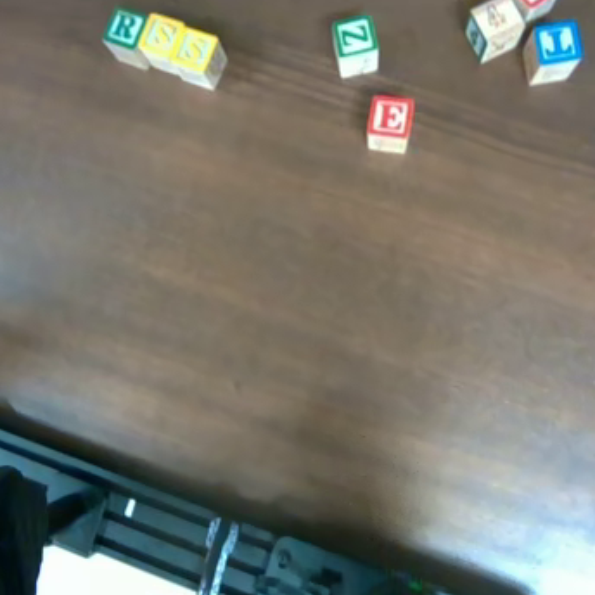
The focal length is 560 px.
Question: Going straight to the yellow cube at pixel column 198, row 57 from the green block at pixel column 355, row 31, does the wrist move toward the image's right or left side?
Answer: Left.

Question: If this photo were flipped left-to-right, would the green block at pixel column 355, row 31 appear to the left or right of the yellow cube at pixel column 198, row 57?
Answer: Left.

